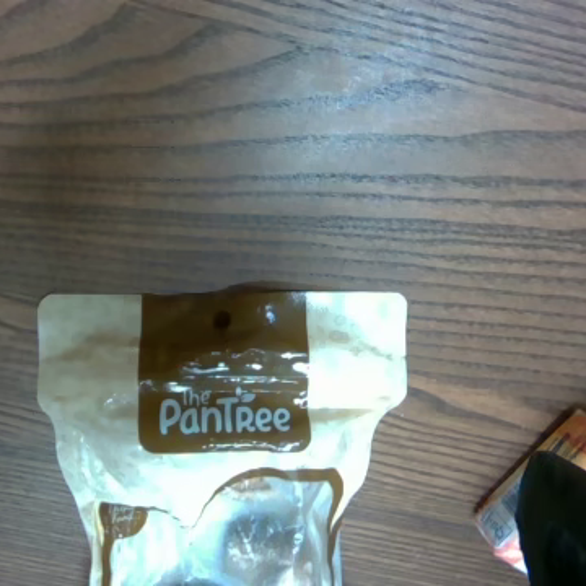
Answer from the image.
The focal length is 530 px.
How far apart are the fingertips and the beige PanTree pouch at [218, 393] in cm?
The gap is 12.0 centimetres.
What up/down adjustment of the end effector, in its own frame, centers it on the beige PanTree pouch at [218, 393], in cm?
In the tool frame, the vertical correction needed to align with the beige PanTree pouch at [218, 393] is 5.8 centimetres down.
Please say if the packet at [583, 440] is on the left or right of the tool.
Confirmed: right.
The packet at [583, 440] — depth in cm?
The camera is 23.3 centimetres from the packet at [583, 440].
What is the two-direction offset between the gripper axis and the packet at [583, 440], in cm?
Aligning the claw with the packet at [583, 440] in the gripper frame takes 15.7 centimetres right and 8.8 centimetres down.
